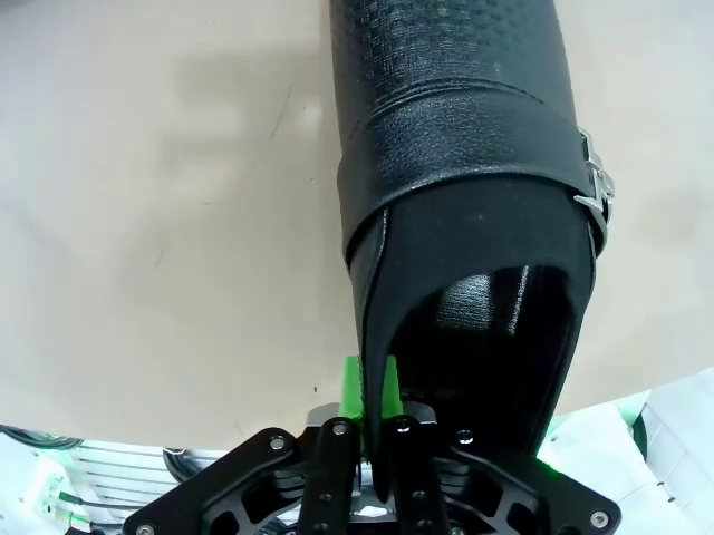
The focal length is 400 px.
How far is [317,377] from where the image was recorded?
8.24 inches

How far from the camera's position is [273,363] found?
203mm

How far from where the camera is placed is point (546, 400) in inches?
4.42

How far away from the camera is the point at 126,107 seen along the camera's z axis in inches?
5.59

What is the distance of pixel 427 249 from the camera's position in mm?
80

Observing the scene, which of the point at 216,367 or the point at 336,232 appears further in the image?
the point at 216,367

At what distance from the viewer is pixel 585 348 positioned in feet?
0.74

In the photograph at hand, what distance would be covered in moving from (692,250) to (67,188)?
37.1 centimetres

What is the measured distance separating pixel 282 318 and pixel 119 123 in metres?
0.12

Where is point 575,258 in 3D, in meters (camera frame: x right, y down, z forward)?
(0.050, -0.003, 0.083)

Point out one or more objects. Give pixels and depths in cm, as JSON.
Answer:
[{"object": "held shoe", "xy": [462, 190], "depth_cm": 7.9}]

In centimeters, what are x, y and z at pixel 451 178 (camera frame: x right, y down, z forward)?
(1.9, -1.8, 7.8)

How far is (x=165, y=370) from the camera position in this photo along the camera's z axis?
7.79 inches

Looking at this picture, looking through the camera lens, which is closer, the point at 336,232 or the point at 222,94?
the point at 222,94

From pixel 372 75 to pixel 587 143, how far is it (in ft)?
0.20

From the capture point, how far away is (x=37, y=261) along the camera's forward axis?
0.16 m

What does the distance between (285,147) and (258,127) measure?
0.046 ft

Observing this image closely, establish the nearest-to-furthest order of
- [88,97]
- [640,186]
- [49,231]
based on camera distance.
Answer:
[88,97] → [49,231] → [640,186]
